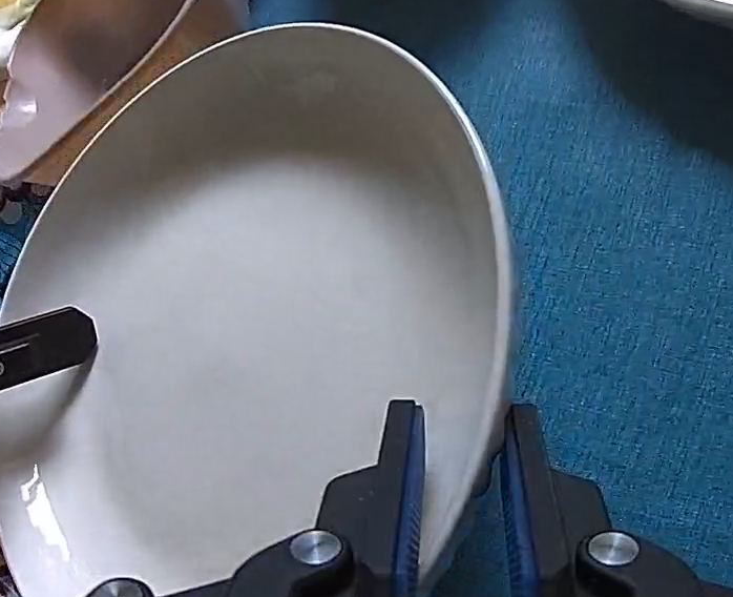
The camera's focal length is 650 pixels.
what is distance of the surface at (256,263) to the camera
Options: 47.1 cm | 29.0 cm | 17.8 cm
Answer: 17.8 cm
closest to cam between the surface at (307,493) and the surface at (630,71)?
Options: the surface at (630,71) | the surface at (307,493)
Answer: the surface at (307,493)
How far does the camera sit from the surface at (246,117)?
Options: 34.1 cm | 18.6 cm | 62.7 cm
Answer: 18.6 cm
